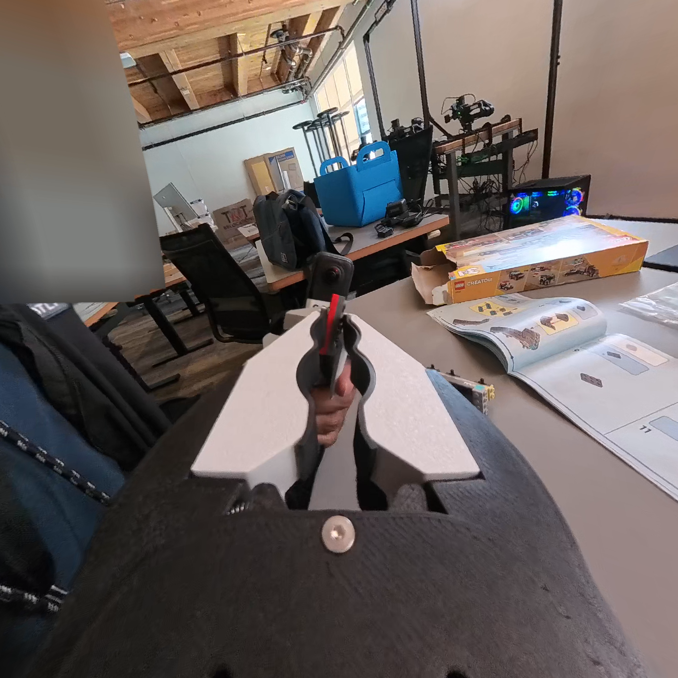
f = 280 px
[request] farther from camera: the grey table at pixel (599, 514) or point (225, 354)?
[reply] point (225, 354)
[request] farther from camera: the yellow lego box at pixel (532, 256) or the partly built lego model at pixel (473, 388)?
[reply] yellow lego box
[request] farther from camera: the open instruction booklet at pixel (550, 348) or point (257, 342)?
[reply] point (257, 342)
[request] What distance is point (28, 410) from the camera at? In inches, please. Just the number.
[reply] 7.5
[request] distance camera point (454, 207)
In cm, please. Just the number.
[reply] 251.8
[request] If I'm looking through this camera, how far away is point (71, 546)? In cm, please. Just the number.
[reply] 17.5
